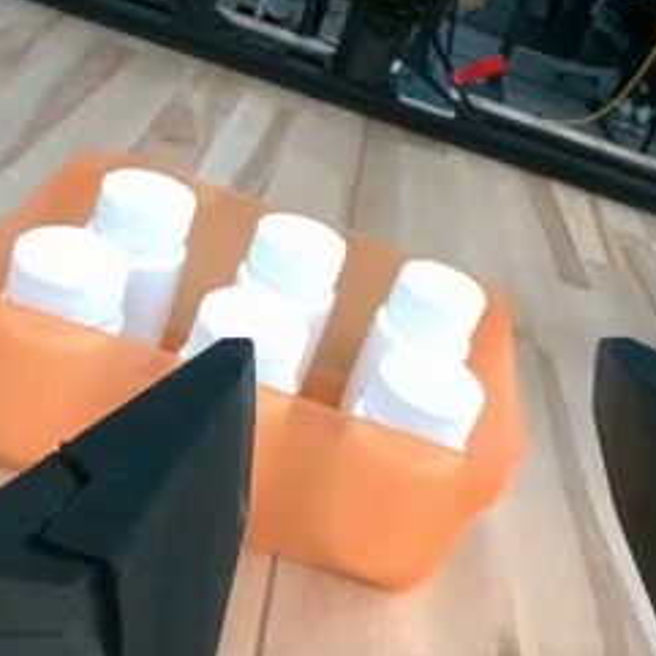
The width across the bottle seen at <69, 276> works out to 0.035 m.
